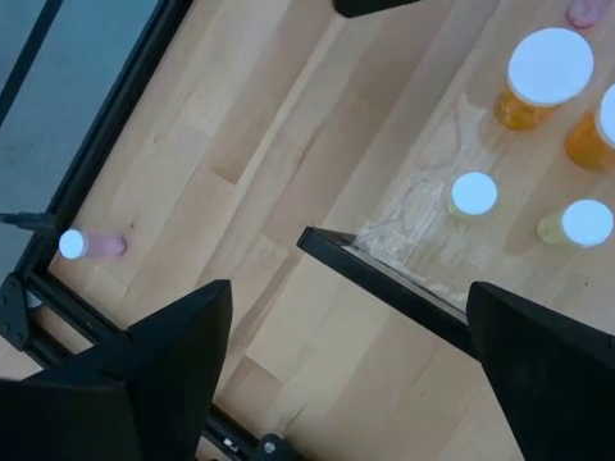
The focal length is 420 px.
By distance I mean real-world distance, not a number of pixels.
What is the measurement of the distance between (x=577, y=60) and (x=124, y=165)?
40.3 centimetres

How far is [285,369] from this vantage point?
38.1cm

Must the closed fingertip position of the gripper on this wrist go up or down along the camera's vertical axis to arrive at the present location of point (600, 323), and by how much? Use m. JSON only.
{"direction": "down", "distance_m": 0.044}

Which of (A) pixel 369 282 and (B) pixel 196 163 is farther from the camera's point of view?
(B) pixel 196 163

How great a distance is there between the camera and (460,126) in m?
0.32

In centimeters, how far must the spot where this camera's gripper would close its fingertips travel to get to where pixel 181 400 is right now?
4.9

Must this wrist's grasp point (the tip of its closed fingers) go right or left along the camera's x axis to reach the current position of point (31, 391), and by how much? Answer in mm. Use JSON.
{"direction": "left", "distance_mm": 40}

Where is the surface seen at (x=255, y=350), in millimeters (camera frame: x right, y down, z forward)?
(-49, 113, 390)

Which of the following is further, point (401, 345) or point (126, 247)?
point (126, 247)

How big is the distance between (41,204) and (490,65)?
155.8 cm

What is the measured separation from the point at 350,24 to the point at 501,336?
36.8 cm

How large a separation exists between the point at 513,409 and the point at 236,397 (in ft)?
1.14

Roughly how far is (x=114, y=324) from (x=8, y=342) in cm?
11.8

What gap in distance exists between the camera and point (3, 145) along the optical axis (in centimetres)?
151.1

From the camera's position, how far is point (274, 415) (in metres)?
0.38

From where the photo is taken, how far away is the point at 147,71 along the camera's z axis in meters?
0.43

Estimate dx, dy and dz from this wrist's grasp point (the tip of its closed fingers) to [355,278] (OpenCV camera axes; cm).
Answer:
(1.1, 0.2, 8.4)

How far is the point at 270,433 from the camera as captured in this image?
0.38 m

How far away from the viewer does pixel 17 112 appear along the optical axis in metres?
1.51

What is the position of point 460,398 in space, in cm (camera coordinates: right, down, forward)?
(12.8, 14.1, 34.3)

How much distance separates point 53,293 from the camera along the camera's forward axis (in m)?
0.43

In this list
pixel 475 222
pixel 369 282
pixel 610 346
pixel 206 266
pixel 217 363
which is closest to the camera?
pixel 610 346

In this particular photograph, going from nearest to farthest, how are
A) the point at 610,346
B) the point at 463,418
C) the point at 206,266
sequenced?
the point at 610,346 → the point at 463,418 → the point at 206,266

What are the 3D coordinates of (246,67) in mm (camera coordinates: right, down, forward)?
(-60, -162, 412)

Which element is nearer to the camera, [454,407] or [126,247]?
[454,407]

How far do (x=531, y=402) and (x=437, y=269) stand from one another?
9.40 inches

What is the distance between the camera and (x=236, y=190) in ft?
1.33
